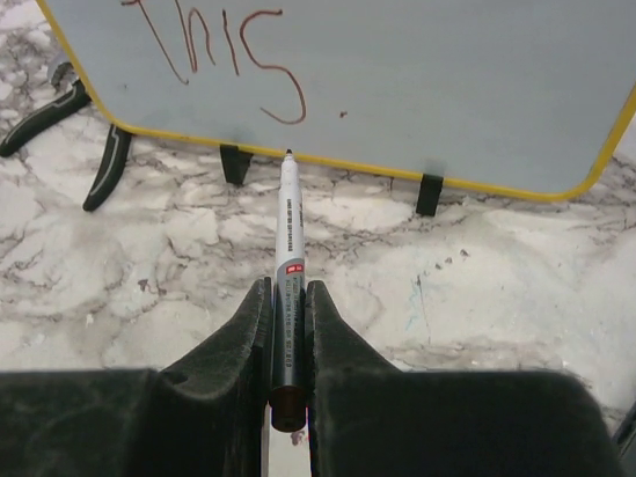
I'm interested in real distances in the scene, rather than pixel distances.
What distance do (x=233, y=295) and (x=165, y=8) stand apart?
7.20 inches

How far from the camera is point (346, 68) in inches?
9.47

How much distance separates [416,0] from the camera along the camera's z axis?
0.20 metres

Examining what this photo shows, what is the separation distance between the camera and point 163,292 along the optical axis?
1.054 feet

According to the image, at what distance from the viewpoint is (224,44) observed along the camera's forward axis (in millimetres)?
261

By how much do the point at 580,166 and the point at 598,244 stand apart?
2.38 inches

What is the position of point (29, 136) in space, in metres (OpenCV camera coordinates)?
(-0.254, -0.090, 0.393)

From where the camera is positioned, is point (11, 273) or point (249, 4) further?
point (11, 273)

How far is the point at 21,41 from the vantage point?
44.7 cm

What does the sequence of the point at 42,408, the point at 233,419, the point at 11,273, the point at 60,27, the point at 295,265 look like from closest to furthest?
the point at 42,408, the point at 233,419, the point at 295,265, the point at 60,27, the point at 11,273

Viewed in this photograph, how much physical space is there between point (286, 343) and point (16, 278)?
0.32 m

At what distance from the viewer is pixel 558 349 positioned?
0.26 meters

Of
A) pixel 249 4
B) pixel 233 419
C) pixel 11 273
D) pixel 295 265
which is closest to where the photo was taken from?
pixel 233 419

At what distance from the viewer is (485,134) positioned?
0.25 meters

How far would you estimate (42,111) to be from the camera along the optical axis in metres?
0.39

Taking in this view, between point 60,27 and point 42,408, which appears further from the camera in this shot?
point 60,27

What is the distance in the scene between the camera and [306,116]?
28.3cm

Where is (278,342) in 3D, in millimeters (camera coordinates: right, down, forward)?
(-10, 27, 118)

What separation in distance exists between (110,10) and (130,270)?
174 millimetres

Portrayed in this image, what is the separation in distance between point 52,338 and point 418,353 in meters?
0.26

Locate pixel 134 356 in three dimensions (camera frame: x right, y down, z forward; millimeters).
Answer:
(-125, 80, 308)

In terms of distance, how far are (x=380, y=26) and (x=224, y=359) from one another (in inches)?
7.29

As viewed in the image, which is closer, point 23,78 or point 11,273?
point 11,273
